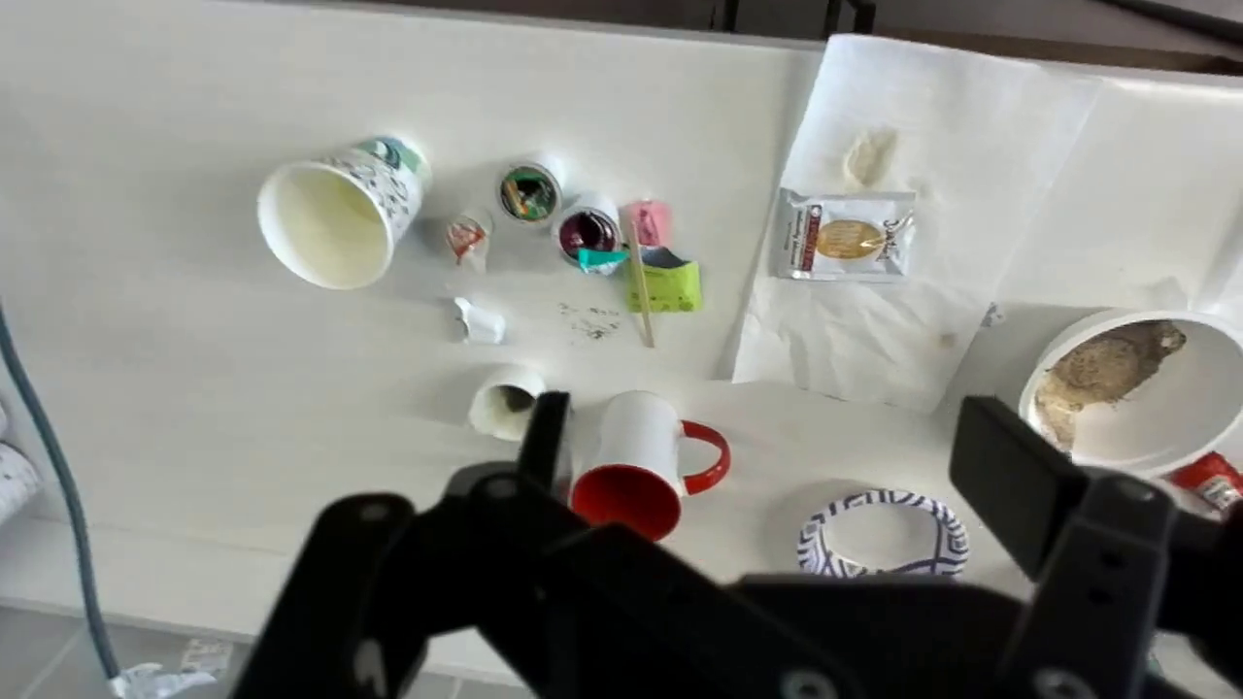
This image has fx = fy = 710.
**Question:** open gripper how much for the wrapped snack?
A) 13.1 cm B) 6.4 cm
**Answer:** B) 6.4 cm

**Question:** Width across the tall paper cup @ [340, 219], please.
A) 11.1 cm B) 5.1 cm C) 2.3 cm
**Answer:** A) 11.1 cm

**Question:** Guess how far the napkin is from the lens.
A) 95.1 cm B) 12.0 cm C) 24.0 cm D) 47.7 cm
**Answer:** D) 47.7 cm

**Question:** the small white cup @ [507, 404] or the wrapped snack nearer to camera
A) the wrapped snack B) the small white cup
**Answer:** A) the wrapped snack

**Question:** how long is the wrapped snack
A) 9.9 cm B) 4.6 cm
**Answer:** A) 9.9 cm

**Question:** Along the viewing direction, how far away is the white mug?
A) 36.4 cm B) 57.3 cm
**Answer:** B) 57.3 cm

